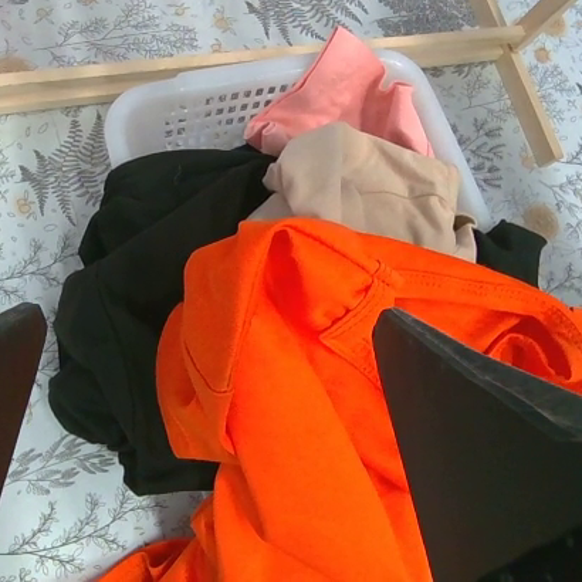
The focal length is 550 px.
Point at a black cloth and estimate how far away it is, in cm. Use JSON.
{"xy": [171, 205], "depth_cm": 35.1}
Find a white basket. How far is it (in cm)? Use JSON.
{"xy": [202, 110], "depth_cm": 42.6}
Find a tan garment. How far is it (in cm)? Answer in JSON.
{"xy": [337, 173], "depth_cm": 30.9}
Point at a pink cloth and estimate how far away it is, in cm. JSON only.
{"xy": [341, 88], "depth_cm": 45.2}
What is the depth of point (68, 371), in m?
0.360
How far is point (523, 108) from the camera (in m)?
0.590
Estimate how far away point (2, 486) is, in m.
0.124
